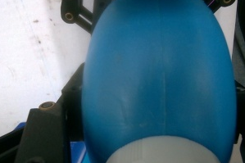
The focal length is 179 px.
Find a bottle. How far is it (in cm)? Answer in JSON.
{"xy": [160, 79], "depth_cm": 6.4}
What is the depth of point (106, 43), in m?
0.07
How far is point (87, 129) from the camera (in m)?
0.07
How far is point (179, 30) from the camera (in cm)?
6.7
